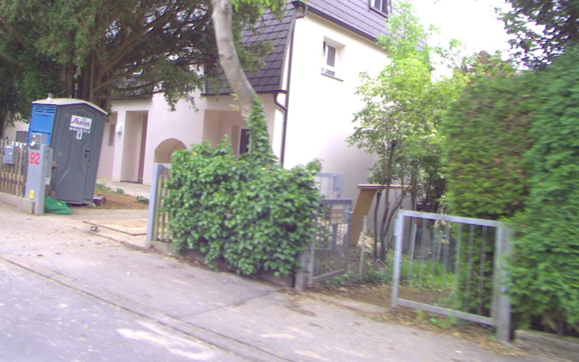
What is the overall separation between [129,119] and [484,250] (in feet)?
57.0

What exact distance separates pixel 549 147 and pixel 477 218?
107 centimetres

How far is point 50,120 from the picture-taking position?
10.2 m

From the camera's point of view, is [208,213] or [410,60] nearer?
[208,213]

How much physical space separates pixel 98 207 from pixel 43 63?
11.3 feet

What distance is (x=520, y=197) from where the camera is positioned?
500 cm

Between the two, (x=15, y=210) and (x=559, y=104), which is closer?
(x=559, y=104)

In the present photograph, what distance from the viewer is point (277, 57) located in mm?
14791

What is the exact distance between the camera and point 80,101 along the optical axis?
12.2m

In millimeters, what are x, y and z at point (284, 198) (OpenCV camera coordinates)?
(-63, 196, 5886)

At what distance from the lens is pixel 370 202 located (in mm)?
10820

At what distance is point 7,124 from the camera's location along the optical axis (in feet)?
67.6

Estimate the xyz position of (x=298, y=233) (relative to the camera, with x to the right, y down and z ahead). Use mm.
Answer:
(108, 603, 6010)

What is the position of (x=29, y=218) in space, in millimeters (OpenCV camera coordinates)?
(-4386, 611, 8409)

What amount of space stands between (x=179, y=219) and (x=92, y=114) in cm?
512

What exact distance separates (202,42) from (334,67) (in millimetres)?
7136

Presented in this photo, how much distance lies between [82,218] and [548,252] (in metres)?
7.84

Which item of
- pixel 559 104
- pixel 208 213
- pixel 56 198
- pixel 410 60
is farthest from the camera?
pixel 410 60

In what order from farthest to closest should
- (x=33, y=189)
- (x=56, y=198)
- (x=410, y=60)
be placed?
(x=410, y=60)
(x=56, y=198)
(x=33, y=189)

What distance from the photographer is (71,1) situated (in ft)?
28.0

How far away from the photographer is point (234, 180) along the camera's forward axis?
6.26 metres

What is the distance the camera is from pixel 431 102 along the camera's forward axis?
1043 centimetres

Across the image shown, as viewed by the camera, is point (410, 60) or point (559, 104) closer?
point (559, 104)
